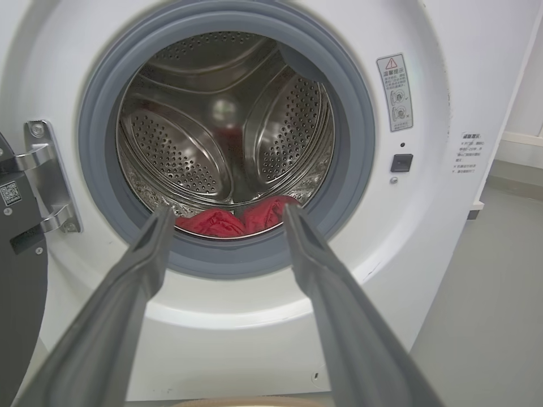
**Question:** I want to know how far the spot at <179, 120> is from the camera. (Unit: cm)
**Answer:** 64 centimeters

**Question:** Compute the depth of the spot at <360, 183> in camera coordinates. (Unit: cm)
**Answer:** 36 centimeters

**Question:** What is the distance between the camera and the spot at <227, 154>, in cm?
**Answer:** 71 centimeters

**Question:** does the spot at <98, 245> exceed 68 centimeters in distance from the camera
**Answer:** no

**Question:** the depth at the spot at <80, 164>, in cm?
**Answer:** 30 centimeters

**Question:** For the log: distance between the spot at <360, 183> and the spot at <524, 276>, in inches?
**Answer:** 34 inches

